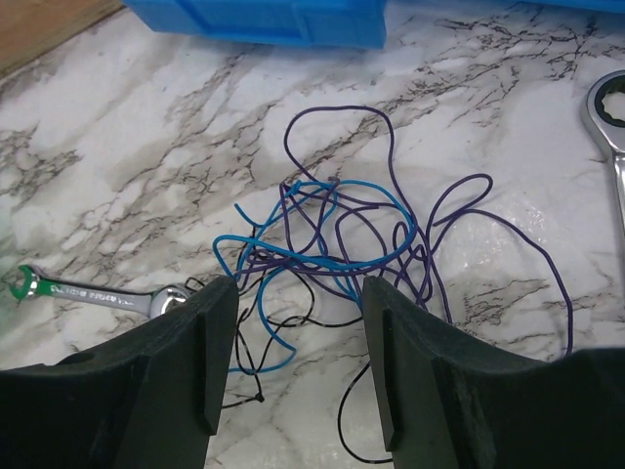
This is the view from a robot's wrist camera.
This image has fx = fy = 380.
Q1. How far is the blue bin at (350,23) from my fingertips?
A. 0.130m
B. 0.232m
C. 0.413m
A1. A

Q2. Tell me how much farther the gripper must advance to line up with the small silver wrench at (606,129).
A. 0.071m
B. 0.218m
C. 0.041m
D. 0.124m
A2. A

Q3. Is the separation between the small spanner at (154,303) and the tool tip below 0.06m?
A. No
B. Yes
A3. A

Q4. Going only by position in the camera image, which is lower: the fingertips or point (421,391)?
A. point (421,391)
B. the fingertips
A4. A

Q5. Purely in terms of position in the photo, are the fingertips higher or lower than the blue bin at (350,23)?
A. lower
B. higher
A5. A

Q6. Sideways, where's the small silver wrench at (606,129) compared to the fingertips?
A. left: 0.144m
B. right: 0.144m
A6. B

